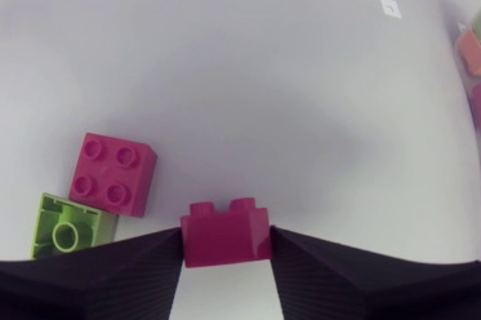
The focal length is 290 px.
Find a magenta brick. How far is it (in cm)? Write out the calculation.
Location: (226, 232)
Edges: (223, 211), (229, 264)
Apparent size = sqrt((229 - 223)^2 + (264 - 211)^2) = 53 px
Actual size ≈ 2.4 cm
Distance = focal length * actual size / apparent size = 290 * 2.4 / 53 = 13.1 cm
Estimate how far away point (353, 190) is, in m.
0.14
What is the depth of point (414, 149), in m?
0.15
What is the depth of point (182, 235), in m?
0.13
